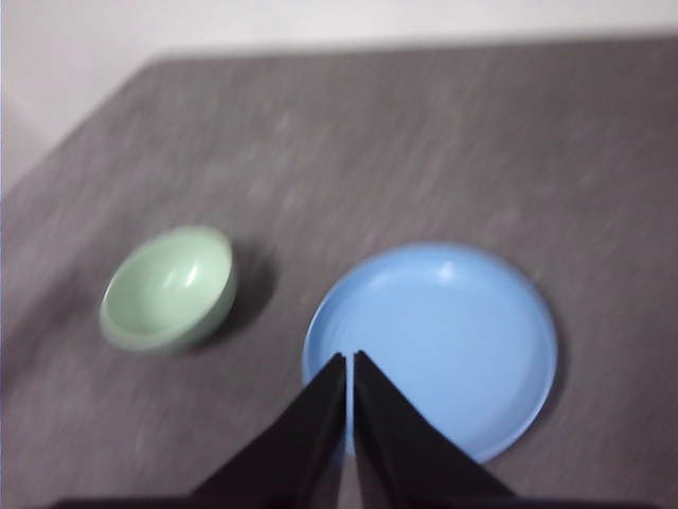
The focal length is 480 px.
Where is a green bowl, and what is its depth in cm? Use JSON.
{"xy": [171, 294], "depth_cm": 51.9}
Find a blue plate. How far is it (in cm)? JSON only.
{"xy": [456, 326], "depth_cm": 41.6}
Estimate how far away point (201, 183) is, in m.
0.65
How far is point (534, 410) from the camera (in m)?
0.34
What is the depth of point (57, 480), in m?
0.43
